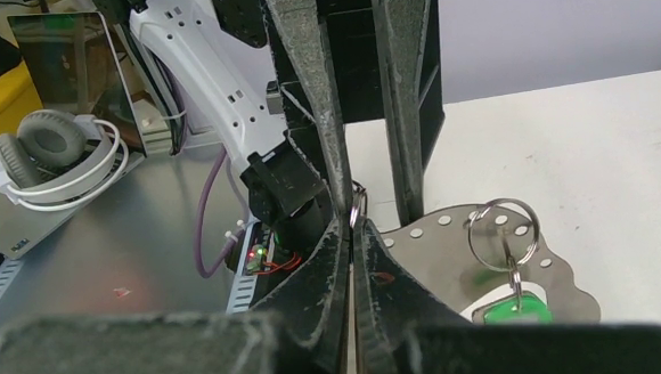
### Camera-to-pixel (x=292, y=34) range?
0.174 metres

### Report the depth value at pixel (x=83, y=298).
0.639 metres

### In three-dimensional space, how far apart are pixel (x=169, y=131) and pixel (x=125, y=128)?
0.068 metres

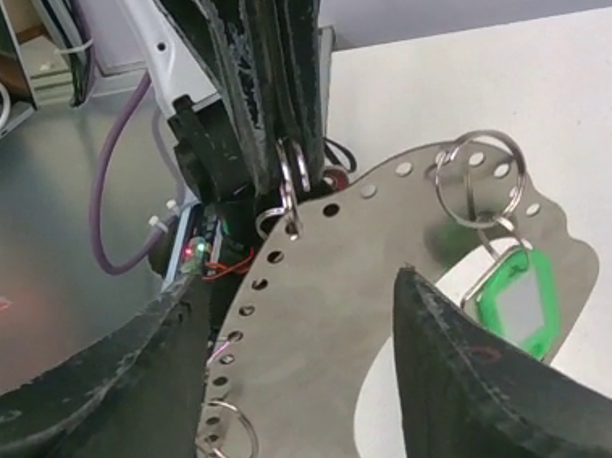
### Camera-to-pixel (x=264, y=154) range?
0.147 metres

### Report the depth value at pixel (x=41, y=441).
0.064 metres

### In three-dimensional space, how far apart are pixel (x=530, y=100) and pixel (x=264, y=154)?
0.529 metres

